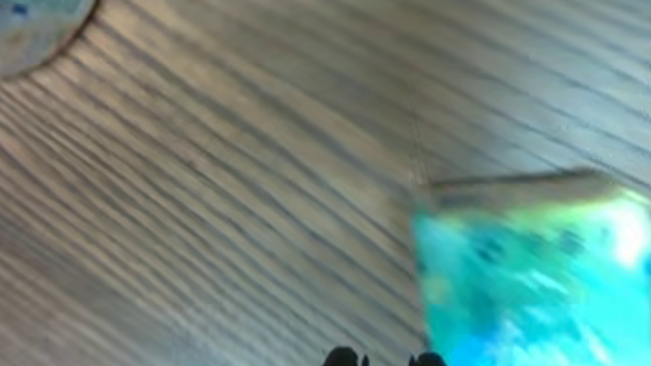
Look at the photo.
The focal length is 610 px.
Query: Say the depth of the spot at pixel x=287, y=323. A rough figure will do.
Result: 17 centimetres
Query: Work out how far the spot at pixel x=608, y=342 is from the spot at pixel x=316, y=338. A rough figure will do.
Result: 8 centimetres
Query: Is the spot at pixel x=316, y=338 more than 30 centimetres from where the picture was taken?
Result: nope
